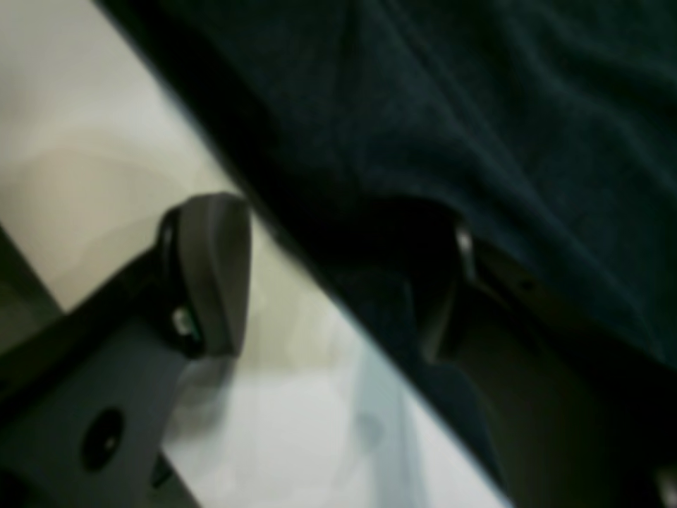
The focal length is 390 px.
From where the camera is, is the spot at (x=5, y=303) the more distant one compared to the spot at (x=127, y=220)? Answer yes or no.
yes
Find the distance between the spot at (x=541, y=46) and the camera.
Along the camera's viewing axis, the spot at (x=541, y=46) is 14.3 centimetres out.
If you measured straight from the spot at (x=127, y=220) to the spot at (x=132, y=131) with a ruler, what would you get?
The spot at (x=132, y=131) lies at a distance from the spot at (x=127, y=220) of about 3.3 centimetres.
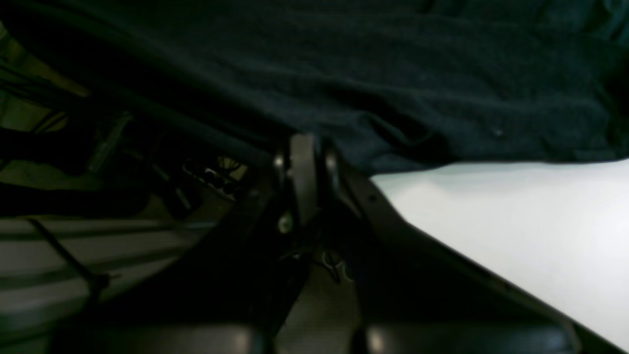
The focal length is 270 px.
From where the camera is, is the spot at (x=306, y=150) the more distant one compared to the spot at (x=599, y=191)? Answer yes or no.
no
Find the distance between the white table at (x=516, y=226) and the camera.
Along the camera's viewing axis, the white table at (x=516, y=226) is 15.4 centimetres out.
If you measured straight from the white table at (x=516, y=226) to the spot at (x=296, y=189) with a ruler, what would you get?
The spot at (x=296, y=189) lies at a distance from the white table at (x=516, y=226) of about 13.6 centimetres.
